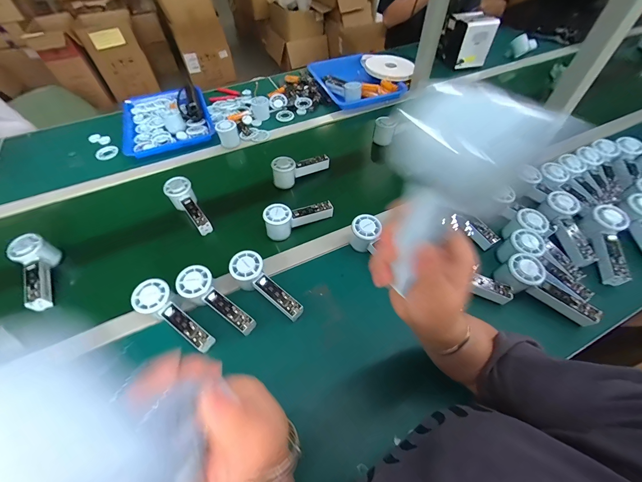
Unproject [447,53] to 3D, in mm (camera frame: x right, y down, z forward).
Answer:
(491, -723, 1060)

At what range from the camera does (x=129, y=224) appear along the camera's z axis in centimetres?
68.6

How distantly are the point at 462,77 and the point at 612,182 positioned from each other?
0.67 m

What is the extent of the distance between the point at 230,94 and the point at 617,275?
111.4 cm

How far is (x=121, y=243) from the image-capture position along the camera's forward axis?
675 millimetres

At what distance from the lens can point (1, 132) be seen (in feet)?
2.85

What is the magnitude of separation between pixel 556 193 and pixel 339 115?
0.62 m

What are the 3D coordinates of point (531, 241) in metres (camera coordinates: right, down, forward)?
(0.381, 0.001, 0.496)

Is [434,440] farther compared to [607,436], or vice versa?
[434,440]

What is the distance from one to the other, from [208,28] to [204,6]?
0.454 feet

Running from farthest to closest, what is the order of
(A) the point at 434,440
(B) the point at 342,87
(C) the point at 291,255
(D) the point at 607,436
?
(B) the point at 342,87 > (C) the point at 291,255 > (A) the point at 434,440 > (D) the point at 607,436

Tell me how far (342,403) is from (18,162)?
106.2 cm

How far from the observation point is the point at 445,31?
1023 mm

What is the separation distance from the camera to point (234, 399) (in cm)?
18.7

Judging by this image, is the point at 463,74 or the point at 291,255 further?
the point at 463,74

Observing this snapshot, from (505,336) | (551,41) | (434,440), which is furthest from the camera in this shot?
(551,41)

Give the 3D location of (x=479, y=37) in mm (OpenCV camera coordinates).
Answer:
(532, -683, 919)

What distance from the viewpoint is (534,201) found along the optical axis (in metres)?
0.62

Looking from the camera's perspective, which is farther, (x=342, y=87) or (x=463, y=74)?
(x=463, y=74)

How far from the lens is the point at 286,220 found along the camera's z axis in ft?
1.83

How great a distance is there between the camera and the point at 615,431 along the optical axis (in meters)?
0.19

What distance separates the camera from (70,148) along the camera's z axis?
2.633 feet

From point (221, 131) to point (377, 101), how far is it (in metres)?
0.50
